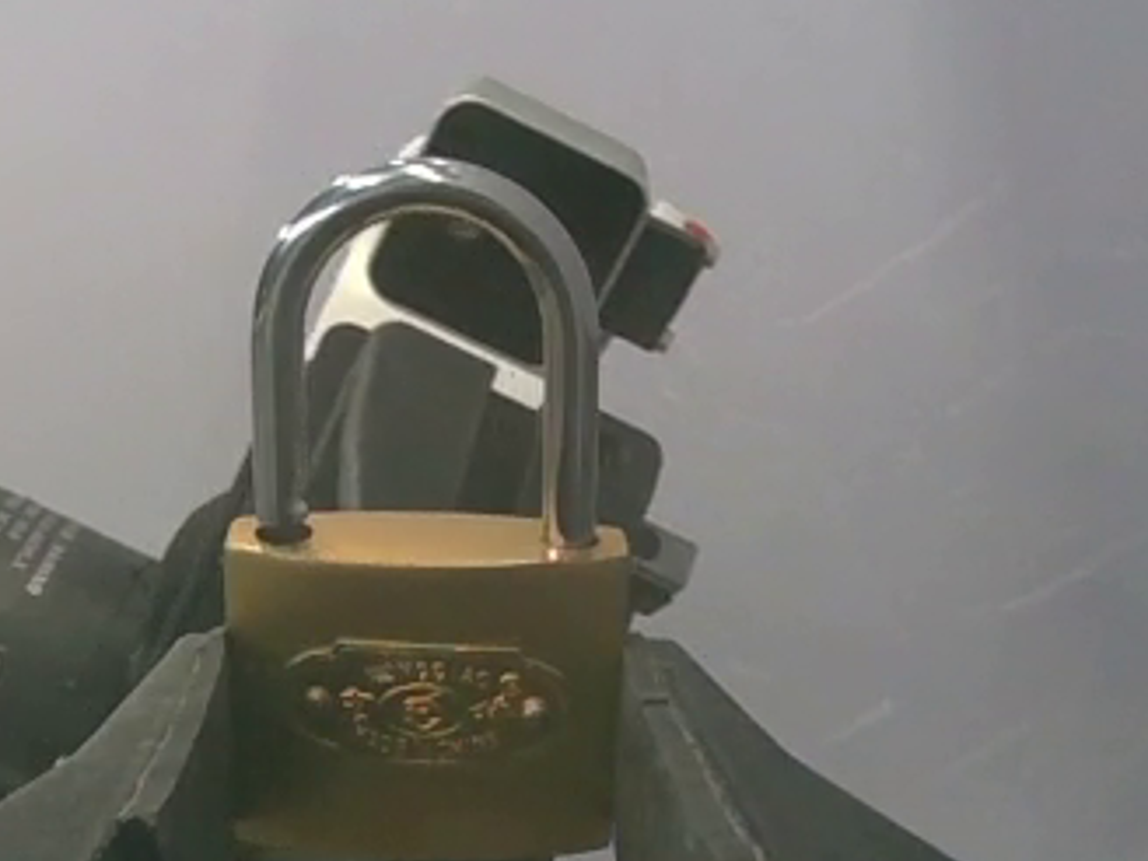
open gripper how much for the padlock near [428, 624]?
3.1cm
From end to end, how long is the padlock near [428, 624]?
6.3cm
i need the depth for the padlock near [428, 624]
13.5cm
